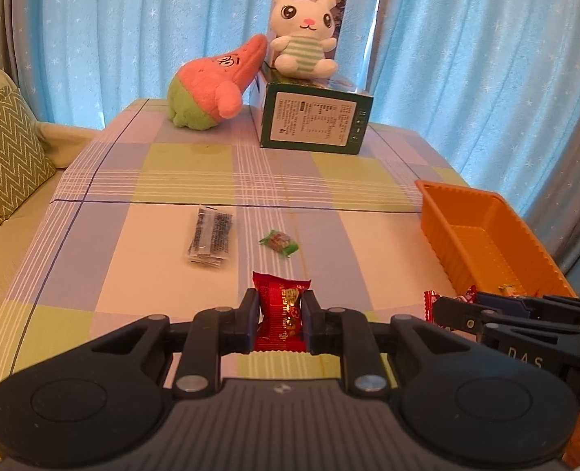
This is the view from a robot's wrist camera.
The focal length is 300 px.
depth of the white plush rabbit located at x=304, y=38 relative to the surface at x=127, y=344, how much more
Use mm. 373
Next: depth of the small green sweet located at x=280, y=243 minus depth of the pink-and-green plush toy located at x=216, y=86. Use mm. -153
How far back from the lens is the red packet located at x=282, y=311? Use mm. 144
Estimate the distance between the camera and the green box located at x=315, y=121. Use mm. 530
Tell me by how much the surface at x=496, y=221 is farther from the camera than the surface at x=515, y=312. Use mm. 294
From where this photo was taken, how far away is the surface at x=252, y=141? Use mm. 561
